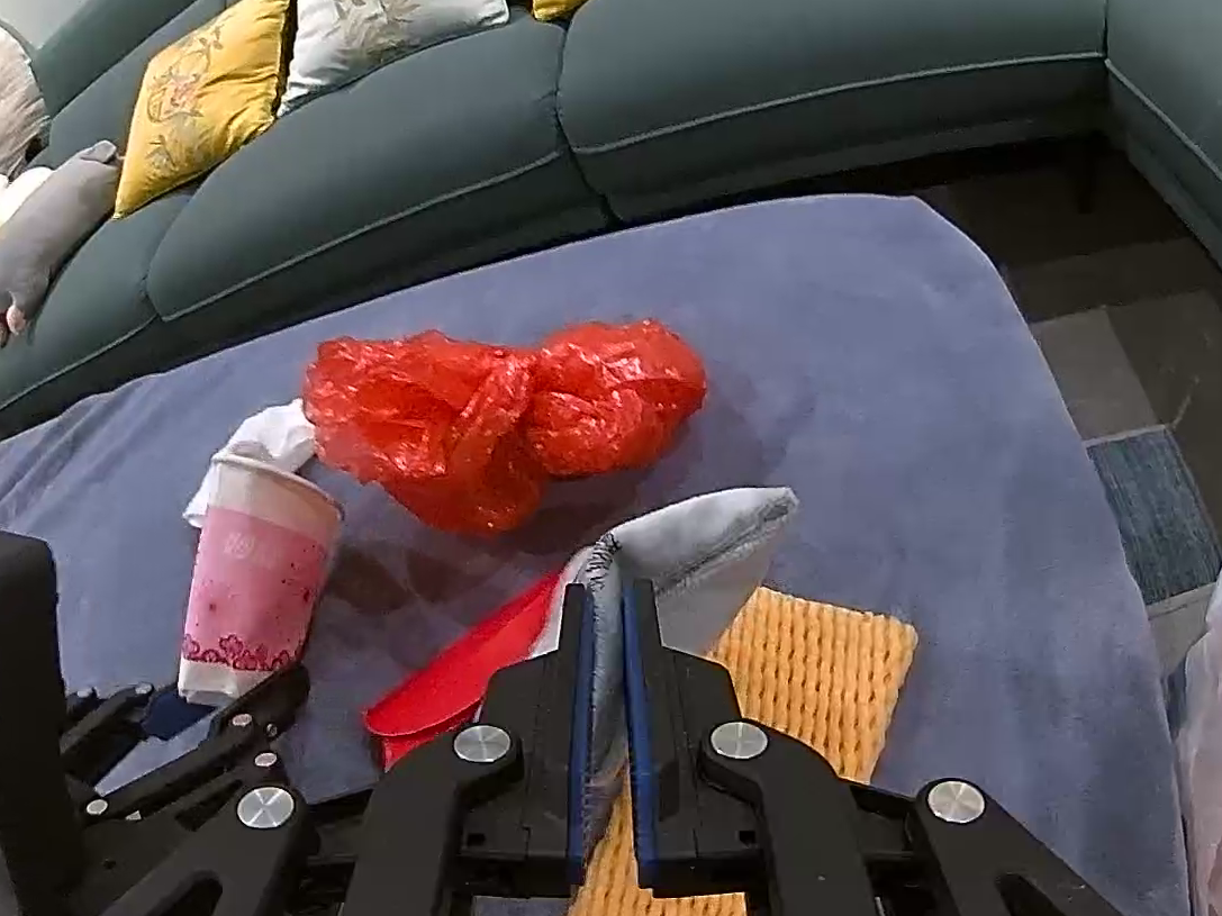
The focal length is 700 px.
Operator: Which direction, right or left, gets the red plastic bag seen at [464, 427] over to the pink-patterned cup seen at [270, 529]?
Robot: Left.
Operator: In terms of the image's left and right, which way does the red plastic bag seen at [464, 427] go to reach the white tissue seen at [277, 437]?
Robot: Left.
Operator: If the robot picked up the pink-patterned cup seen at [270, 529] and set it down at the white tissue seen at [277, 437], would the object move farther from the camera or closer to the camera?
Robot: Farther.
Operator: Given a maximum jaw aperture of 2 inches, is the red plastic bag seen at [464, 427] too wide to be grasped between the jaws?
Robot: Yes.
